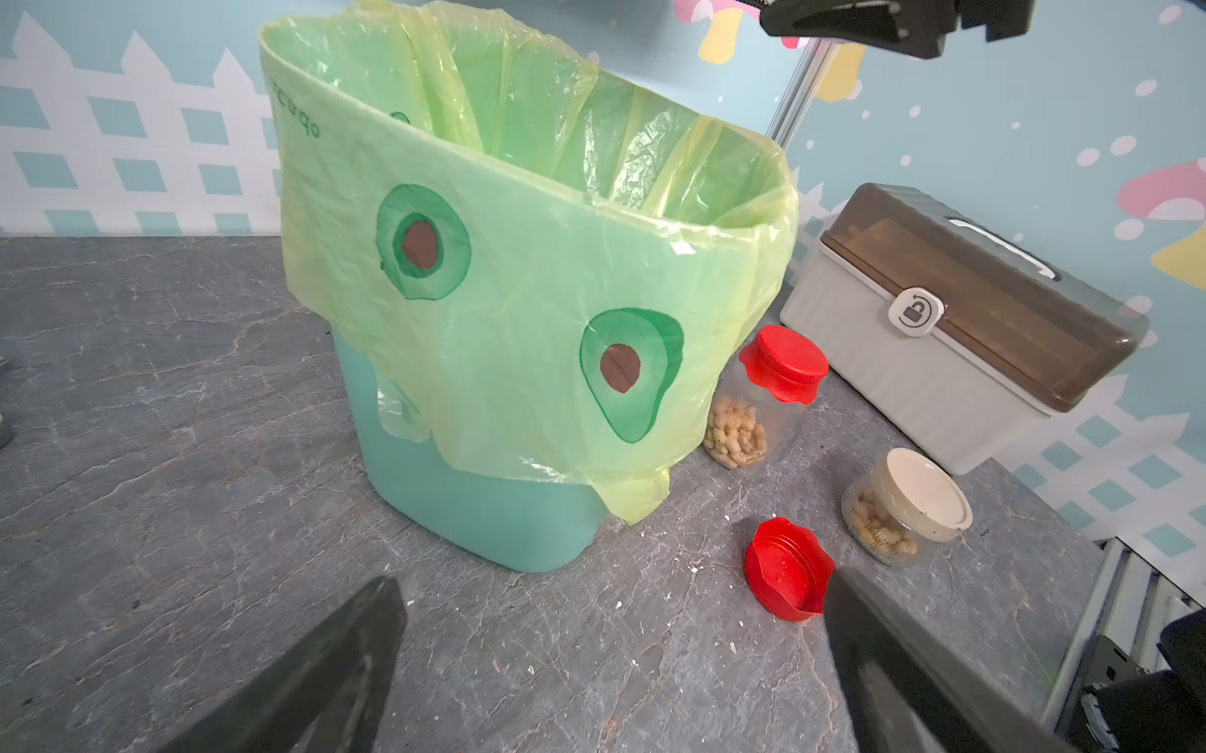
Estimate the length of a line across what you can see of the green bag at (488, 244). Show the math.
Actual size: about 17.6 cm
Edge pixels: (279, 144), (727, 359)
Apparent size = sqrt((727 - 279)^2 + (359 - 144)^2) = 497 px
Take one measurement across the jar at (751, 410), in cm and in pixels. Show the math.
Actual size: about 13.8 cm
Edge pixels: (718, 462), (801, 335)
Apparent size = sqrt((801 - 718)^2 + (462 - 335)^2) = 152 px
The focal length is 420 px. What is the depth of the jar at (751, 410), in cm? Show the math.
Depth = focal length * actual size / apparent size = 420 * 13.8 / 152 = 38.1 cm
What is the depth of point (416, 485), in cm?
25.9
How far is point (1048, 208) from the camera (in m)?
0.552
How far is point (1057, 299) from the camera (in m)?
0.433
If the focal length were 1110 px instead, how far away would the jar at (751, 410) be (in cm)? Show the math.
Depth = focal length * actual size / apparent size = 1110 * 13.8 / 152 = 100.8 cm
